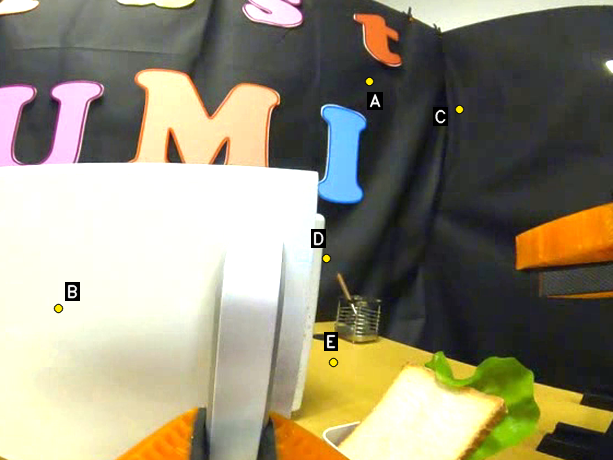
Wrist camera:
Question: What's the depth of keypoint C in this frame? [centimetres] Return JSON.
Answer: {"estimate_cm": 104.6}

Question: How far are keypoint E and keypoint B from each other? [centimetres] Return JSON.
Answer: {"estimate_cm": 52.1}

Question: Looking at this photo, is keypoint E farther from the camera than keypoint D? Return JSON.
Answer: {"estimate": false}

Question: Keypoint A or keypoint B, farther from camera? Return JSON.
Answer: {"estimate": "keypoint A"}

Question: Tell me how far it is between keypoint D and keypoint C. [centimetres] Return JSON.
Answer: {"estimate_cm": 74.5}

